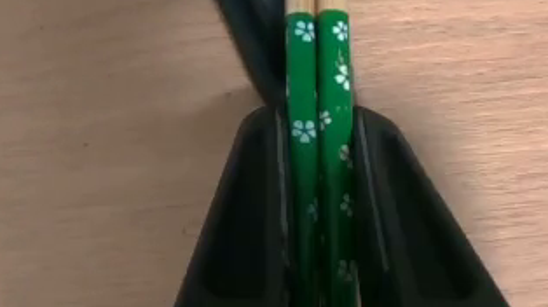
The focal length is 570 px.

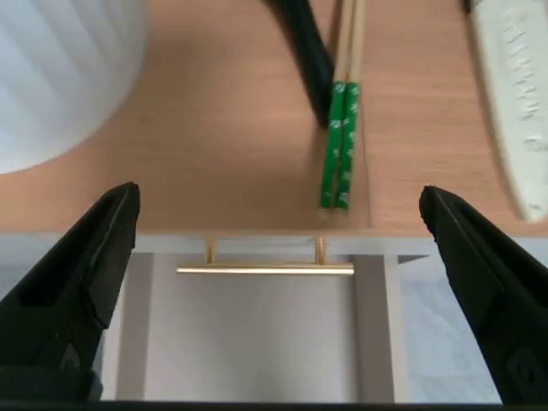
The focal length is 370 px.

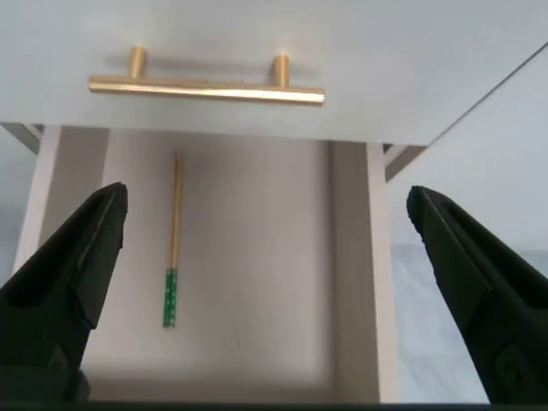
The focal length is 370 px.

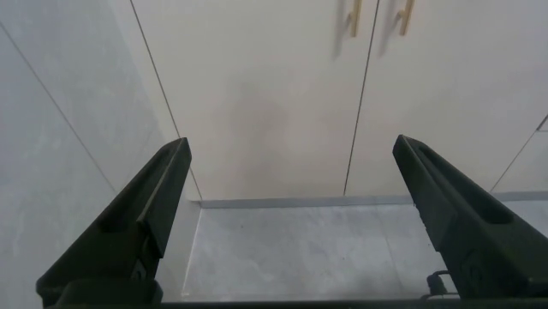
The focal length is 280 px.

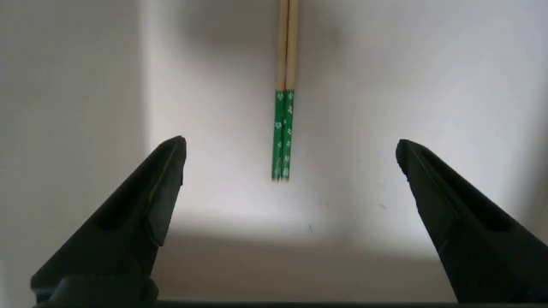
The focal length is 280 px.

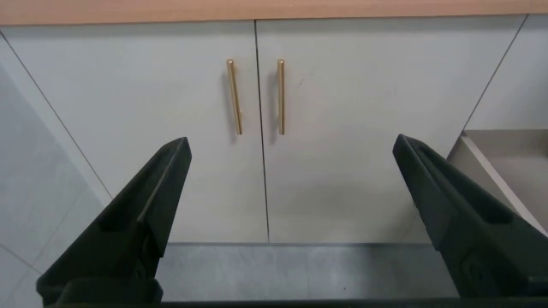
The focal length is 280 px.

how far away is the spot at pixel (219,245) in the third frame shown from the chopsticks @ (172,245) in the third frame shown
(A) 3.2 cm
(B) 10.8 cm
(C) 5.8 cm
(C) 5.8 cm
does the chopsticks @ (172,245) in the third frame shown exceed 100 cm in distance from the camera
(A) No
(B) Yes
(A) No
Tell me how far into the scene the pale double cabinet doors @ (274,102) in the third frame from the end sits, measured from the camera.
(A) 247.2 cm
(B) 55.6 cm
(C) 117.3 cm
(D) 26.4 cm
(B) 55.6 cm
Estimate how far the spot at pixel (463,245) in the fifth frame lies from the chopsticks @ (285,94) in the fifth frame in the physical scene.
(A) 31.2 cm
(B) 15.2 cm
(B) 15.2 cm
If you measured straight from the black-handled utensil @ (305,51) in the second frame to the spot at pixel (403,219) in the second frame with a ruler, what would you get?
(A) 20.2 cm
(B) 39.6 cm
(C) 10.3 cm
(C) 10.3 cm
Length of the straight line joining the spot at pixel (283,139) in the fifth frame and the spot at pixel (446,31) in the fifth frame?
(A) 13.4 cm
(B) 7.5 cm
(A) 13.4 cm
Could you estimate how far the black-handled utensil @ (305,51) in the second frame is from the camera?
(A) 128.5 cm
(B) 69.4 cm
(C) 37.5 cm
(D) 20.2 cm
(D) 20.2 cm
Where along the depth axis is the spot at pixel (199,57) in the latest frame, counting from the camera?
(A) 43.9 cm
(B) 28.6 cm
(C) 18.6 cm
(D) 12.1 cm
(A) 43.9 cm
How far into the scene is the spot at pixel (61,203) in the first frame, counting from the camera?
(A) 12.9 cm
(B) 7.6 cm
(A) 12.9 cm
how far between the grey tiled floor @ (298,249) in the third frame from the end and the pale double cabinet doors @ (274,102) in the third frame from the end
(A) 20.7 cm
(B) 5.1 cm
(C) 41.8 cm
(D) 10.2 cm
(C) 41.8 cm
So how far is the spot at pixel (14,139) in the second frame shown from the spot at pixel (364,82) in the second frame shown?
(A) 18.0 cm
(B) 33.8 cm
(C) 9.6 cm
(A) 18.0 cm
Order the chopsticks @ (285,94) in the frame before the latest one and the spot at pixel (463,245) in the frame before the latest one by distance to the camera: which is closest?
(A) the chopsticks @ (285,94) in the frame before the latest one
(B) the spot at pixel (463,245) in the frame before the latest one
(B) the spot at pixel (463,245) in the frame before the latest one
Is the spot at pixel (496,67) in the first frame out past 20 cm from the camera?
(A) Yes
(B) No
(B) No
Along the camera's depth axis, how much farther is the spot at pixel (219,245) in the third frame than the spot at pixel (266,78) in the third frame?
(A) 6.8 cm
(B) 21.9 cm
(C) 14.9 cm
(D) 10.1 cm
(B) 21.9 cm
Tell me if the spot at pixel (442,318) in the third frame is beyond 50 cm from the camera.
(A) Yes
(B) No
(A) Yes
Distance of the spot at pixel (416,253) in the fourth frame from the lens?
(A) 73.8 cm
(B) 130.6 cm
(A) 73.8 cm
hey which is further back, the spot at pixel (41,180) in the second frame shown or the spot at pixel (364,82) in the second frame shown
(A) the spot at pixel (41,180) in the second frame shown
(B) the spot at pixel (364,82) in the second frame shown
(B) the spot at pixel (364,82) in the second frame shown
